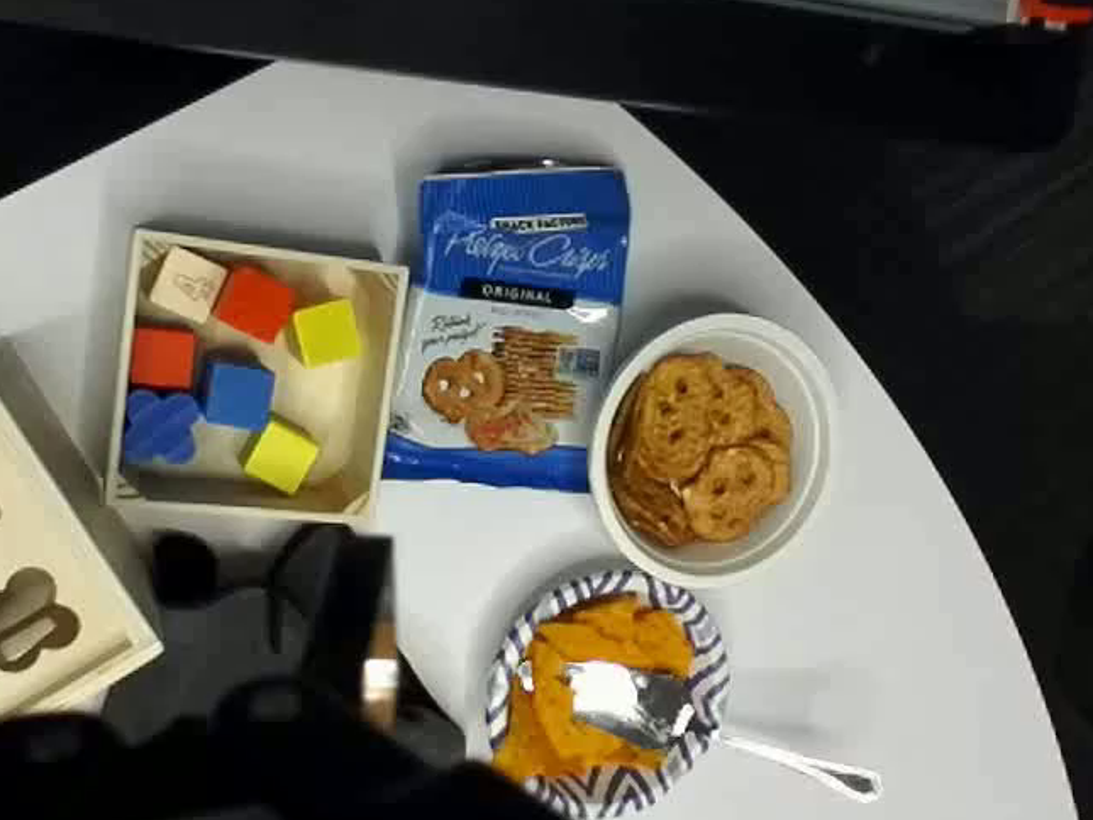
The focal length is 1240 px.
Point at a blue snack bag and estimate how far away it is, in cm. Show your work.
Location: (512, 310)
Edge pixels: (490, 485), (530, 168)
Span in pixels = sqrt((530 - 490)^2 + (485 - 168)^2) = 320 px
Actual span ≈ 17.3 cm
Depth = focal length * actual span / span in pixels = 1240 * 17.3 / 320 = 67.0 cm
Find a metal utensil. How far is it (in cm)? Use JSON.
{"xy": [639, 702], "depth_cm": 74.2}
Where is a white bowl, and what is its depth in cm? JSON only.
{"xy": [817, 439], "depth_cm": 71.6}
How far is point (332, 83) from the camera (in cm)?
64.0
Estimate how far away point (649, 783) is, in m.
0.743
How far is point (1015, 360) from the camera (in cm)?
166.0
